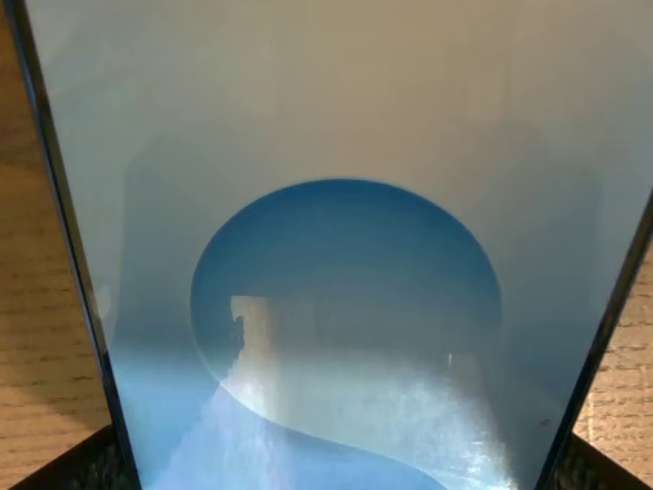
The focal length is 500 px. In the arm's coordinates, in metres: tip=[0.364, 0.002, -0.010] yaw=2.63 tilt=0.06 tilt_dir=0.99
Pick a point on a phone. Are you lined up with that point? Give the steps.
Phone: at (364, 176)
Spot straight below the gripper: (337, 455)
Error right in the picture: about 0.003 m
Error up in the picture: about 0.056 m
Picture right, in the arm's axes = (cos(yaw), sin(yaw)) = (cos(2.63), sin(2.63)) = (-0.872, 0.490)
Picture up, in the arm's axes = (-sin(yaw), cos(yaw)) = (-0.490, -0.872)
Move = error right * picture right + error up * picture up = 0.003 * (-0.872, 0.490) + 0.056 * (-0.490, -0.872) = (-0.030, -0.047) m
Target = tip + move = (0.364, 0.002) + (-0.030, -0.047) = (0.334, -0.045) m
Length of the move = sqrt((-0.030)^2 + (-0.047)^2) = 0.056 m
Lined up (within 0.02 m)? 0.056 >= 0.02, so no
